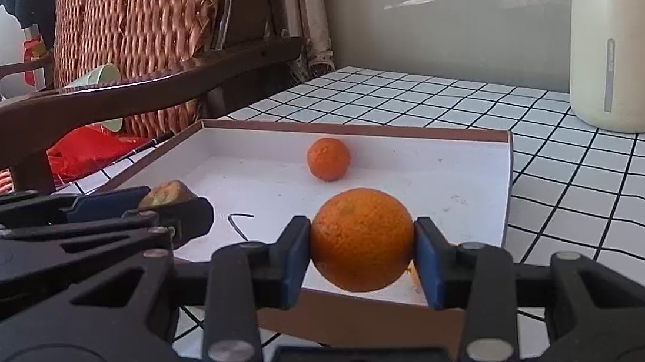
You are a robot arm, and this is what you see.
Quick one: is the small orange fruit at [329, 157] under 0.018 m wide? no
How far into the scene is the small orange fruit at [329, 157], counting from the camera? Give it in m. 0.393 m
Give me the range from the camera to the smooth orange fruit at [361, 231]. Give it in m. 0.125 m
